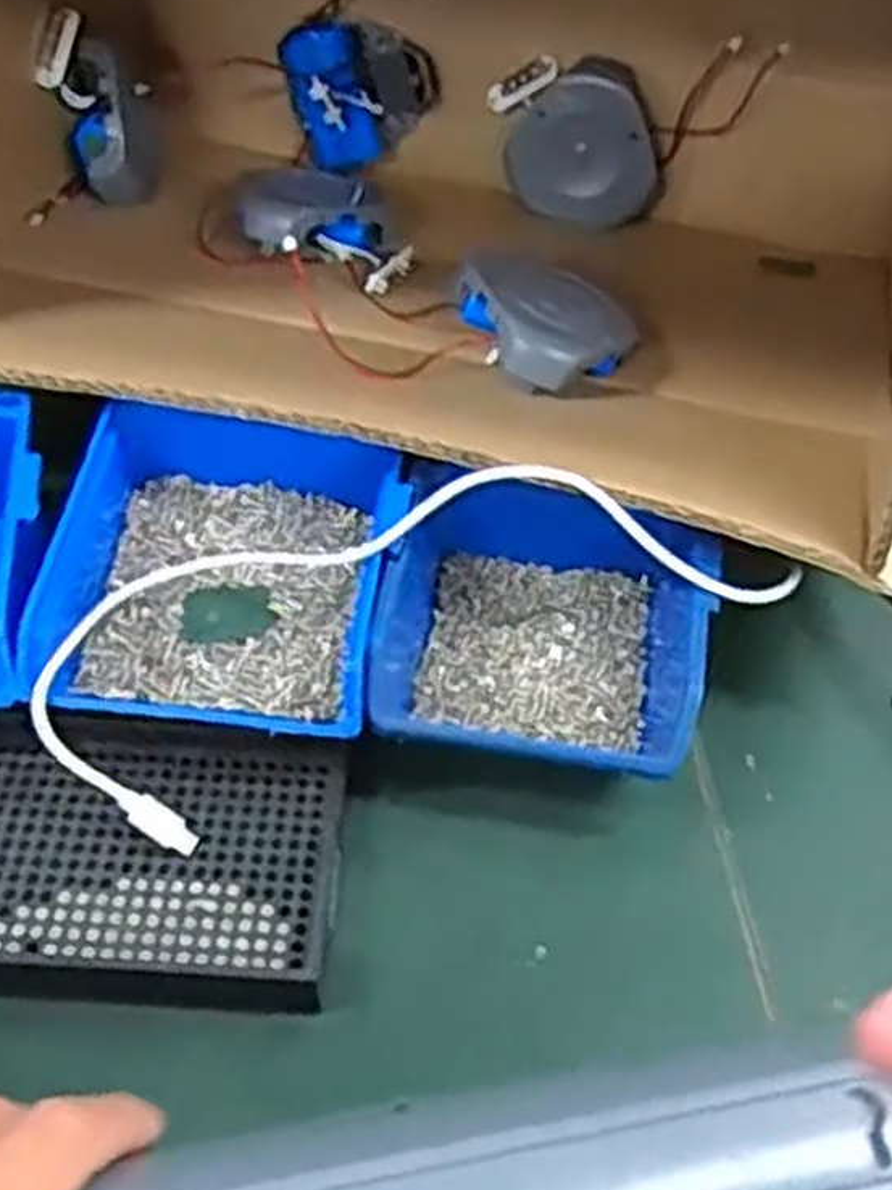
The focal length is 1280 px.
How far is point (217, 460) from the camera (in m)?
0.45
